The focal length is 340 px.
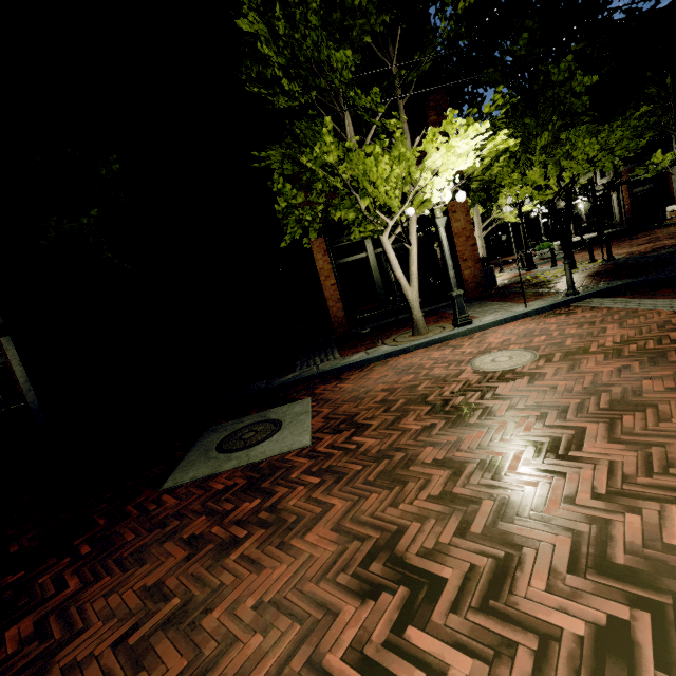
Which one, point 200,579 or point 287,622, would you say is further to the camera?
point 200,579

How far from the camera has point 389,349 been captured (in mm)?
8016

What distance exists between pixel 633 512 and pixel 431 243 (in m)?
14.7

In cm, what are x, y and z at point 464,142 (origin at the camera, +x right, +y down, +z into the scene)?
(231, -358, 618)

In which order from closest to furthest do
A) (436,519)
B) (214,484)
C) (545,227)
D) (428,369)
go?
(436,519) → (214,484) → (428,369) → (545,227)

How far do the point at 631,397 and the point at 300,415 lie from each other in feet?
14.1

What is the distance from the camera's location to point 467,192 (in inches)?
472

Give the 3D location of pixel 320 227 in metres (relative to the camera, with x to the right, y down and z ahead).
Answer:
(-0.59, -3.75, 11.49)

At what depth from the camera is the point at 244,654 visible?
200 cm

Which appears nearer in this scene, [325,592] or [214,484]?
[325,592]

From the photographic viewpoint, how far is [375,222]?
26.1 feet

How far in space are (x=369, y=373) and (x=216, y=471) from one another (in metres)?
3.55

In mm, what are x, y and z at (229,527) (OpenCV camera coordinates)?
(-1035, 1812, 3230)

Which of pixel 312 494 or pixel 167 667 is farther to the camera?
pixel 312 494

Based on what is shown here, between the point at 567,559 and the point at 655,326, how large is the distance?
493cm

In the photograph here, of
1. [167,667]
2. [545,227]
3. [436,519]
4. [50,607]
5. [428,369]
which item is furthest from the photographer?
[545,227]

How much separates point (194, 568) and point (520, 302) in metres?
9.33

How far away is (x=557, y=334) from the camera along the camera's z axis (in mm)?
6117

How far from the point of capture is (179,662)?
6.75ft

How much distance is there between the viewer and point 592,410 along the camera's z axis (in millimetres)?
3463

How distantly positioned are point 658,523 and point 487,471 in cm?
112

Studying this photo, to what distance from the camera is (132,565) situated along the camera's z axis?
10.1 ft

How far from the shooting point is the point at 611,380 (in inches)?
155
